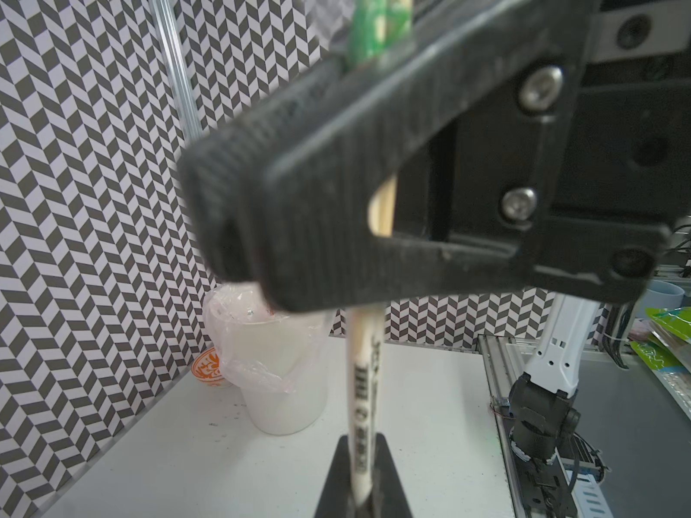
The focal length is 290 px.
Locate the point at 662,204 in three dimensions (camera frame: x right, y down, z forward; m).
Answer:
(0.071, -0.012, 0.065)

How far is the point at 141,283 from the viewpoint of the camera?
0.588 meters

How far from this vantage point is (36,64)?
436 mm

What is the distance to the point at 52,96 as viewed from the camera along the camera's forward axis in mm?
452

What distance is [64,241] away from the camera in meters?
0.464

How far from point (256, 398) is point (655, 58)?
0.534 m

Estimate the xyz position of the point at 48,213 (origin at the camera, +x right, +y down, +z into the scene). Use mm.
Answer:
(-450, -63, 445)

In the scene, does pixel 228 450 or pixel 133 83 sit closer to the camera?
pixel 228 450

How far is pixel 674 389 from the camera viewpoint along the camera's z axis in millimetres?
528

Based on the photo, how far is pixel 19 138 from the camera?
0.416 metres

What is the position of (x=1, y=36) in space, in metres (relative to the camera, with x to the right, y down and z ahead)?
(-0.450, -0.271, 0.404)

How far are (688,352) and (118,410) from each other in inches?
43.38

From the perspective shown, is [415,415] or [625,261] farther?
[415,415]

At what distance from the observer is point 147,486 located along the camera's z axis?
0.448m

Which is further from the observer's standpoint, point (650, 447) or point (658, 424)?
point (658, 424)

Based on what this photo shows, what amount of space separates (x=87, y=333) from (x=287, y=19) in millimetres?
650

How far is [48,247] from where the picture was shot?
0.445 metres

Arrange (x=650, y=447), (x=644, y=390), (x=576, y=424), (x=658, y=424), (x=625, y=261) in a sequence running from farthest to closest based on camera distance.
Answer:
1. (x=644, y=390)
2. (x=658, y=424)
3. (x=650, y=447)
4. (x=576, y=424)
5. (x=625, y=261)

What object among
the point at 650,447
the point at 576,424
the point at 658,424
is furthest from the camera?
the point at 658,424

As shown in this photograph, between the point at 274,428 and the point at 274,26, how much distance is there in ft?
2.337

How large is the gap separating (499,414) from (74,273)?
77.4 centimetres

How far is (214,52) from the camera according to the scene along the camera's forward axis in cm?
63.3
